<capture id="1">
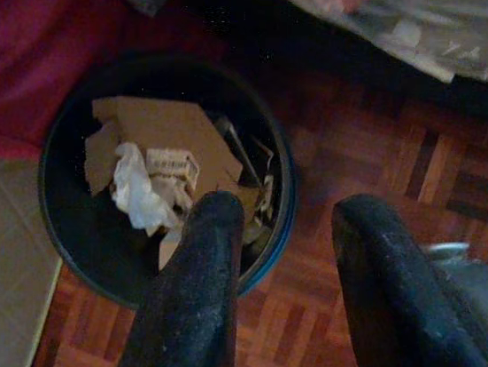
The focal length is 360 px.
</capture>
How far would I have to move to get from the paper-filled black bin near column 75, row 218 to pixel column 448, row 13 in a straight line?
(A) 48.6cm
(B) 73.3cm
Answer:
(A)
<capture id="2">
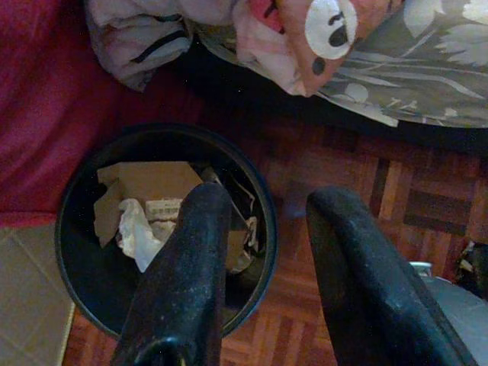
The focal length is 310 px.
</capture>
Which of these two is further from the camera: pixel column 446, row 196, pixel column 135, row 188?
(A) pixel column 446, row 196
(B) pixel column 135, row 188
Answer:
(A)
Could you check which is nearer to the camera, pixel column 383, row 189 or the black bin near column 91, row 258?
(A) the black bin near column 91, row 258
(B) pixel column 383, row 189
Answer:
(A)
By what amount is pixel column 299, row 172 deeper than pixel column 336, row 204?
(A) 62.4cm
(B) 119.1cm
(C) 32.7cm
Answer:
(A)
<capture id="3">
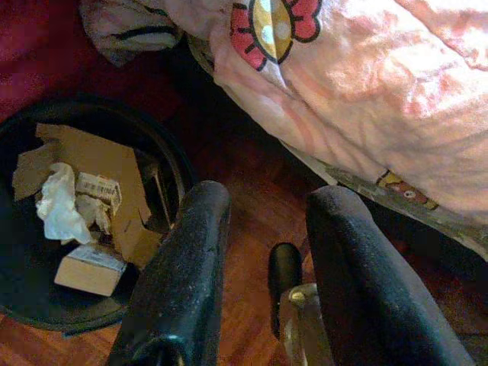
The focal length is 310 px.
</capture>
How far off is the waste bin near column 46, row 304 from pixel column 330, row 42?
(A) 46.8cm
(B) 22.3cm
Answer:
(A)
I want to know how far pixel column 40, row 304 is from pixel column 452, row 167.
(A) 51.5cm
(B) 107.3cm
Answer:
(A)
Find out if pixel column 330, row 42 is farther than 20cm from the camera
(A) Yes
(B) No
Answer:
(A)
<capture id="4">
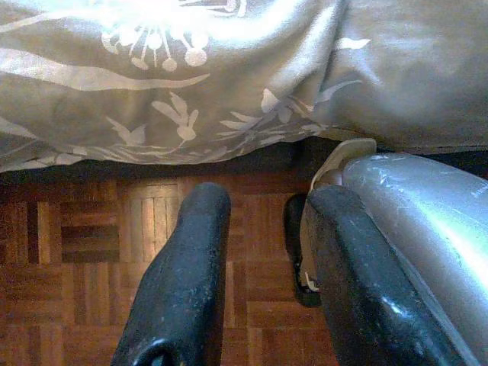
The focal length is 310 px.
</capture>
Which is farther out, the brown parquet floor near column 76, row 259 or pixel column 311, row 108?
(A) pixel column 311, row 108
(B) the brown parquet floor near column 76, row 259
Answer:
(B)
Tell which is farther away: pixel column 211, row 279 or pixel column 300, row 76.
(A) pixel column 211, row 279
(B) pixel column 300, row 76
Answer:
(B)
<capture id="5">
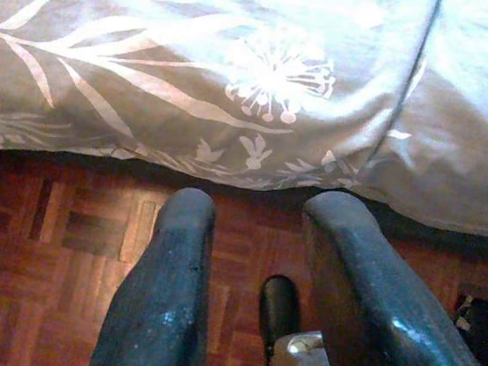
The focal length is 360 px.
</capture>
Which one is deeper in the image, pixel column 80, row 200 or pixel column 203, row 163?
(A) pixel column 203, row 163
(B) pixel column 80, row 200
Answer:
(B)
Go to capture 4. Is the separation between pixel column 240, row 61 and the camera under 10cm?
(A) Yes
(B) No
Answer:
(B)
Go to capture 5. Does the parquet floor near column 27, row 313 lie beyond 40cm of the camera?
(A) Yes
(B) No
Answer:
(A)
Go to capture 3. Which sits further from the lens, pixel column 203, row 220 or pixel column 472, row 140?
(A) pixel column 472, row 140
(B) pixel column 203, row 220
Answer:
(A)
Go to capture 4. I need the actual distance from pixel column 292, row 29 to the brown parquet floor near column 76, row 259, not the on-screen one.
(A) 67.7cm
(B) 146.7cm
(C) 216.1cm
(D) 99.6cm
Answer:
(A)
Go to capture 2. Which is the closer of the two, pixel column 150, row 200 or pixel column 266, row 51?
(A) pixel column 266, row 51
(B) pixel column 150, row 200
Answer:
(A)
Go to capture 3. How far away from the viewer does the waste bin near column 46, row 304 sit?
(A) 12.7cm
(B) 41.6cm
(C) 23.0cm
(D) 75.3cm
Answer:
(B)
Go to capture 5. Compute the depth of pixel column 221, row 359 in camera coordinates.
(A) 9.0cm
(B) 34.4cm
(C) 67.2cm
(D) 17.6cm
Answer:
(C)
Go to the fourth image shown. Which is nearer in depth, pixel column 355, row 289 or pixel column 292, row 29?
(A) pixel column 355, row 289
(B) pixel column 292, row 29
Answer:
(A)
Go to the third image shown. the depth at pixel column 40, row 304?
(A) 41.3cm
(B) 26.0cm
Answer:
(A)
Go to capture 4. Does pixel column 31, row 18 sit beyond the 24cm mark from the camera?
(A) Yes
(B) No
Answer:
(B)
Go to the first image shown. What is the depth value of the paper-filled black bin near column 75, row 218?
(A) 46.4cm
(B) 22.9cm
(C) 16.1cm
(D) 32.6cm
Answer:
(A)
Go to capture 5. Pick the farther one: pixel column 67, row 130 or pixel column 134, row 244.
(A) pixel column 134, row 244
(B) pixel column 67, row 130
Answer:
(A)
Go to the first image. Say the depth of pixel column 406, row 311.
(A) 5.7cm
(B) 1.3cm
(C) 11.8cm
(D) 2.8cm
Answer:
(A)
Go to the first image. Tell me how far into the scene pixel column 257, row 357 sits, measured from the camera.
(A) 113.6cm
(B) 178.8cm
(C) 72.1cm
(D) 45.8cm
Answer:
(C)
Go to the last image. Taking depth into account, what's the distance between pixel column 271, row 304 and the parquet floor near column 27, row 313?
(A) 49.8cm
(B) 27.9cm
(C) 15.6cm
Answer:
(A)
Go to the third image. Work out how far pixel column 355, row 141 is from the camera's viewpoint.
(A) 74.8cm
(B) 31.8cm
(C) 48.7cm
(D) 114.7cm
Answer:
(B)
